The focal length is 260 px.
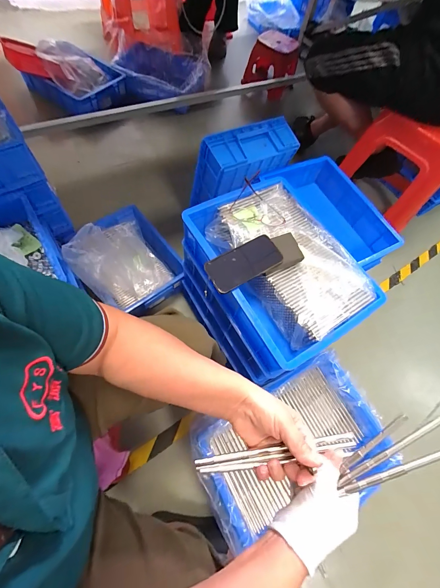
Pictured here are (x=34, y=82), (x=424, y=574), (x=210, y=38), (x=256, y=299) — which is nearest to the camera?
(x=256, y=299)

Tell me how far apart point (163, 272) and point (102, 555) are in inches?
26.03

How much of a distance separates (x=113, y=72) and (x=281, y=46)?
0.995m

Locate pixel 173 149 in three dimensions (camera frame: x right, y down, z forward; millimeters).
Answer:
(-225, -705, 1265)

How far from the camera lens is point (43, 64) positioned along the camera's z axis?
103.4cm

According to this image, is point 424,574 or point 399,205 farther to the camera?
point 399,205

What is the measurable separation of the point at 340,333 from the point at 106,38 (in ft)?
6.139

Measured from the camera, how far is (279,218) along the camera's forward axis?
0.622m

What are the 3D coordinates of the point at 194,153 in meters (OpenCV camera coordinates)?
(-0.103, -0.593, 1.097)

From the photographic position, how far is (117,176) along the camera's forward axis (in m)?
1.131

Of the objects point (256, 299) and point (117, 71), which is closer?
point (256, 299)

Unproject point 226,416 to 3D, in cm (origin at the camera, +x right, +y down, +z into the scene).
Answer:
(0.9, 16.0, 35.0)

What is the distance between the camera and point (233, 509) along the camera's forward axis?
1.789ft

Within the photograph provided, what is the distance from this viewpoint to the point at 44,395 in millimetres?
233

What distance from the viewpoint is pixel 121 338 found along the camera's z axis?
34.1cm

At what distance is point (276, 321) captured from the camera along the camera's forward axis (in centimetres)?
59.7

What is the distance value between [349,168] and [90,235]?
93.6cm

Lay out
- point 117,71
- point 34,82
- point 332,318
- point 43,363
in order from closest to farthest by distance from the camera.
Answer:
point 43,363
point 332,318
point 34,82
point 117,71

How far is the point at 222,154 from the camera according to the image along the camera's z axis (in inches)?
28.79

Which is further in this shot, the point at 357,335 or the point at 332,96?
the point at 357,335

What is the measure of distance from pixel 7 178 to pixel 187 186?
61.3cm

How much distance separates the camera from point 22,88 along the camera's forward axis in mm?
1119

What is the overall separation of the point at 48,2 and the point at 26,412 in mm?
2488
